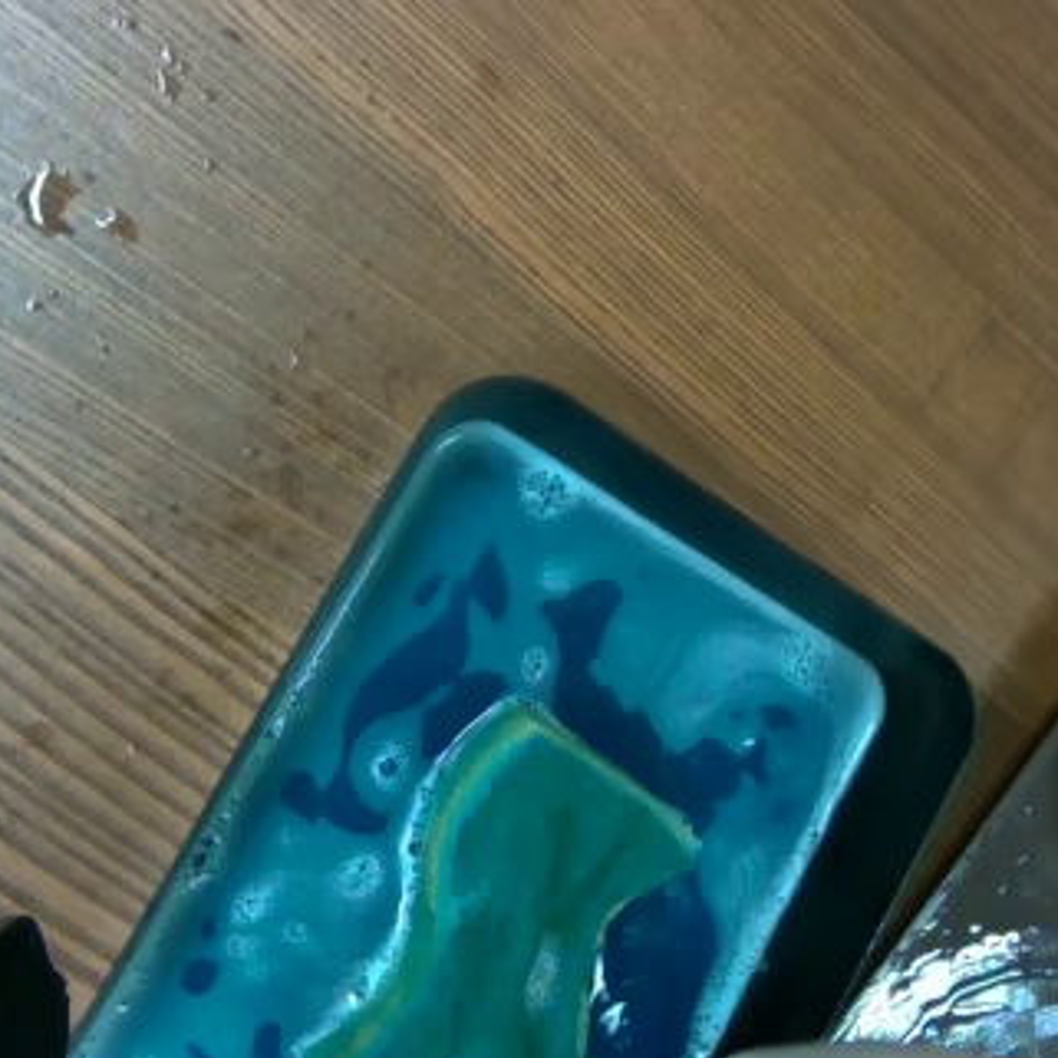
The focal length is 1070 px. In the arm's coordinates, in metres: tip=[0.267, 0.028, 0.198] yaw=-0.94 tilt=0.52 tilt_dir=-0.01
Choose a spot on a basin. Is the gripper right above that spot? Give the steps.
Basin: pixel (334, 713)
Going straight down, the gripper lands at: (349, 682)
Gap right in the image ≈ -0.004 m
Gap up in the image ≈ -0.008 m
Image right, in the arm's axes = (cos(yaw), sin(yaw)) = (cos(-0.94), sin(-0.94)) = (0.590, -0.808)
Image up, in the arm's axes = (-sin(yaw), cos(yaw)) = (0.808, 0.590)
Move = gap right × image right + gap up × image up = -0.004 × (0.590, -0.808) + (-0.008) × (0.808, 0.590) = (-0.009, -0.001) m
Target = tip + move = (0.267, 0.028) + (-0.009, -0.001) = (0.258, 0.027) m
Distance to move = √((-0.009)² + (-0.001)²) = 0.009 m
Lined up (within 0.02 m)? 0.009 < 0.02, so yes
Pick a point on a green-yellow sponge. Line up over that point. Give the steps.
Green-yellow sponge: pixel (499, 940)
Going straight down, the gripper lands at: (349, 682)
Gap right in the image ≈ 0.036 m
Gap up in the image ≈ -0.067 m
Image right, in the arm's axes = (cos(yaw), sin(yaw)) = (cos(-0.94), sin(-0.94)) = (0.590, -0.808)
Image up, in the arm's axes = (-sin(yaw), cos(yaw)) = (0.808, 0.590)
Move = gap right × image right + gap up × image up = 0.036 × (0.590, -0.808) + (-0.067) × (0.808, 0.590) = (-0.033, -0.069) m
Target = tip + move = (0.267, 0.028) + (-0.033, -0.069) = (0.234, -0.041) m
Distance to move = √((-0.033)² + (-0.069)²) = 0.076 m
Lined up before the move (within 0.02 m)? 0.076 ≥ 0.02, so no
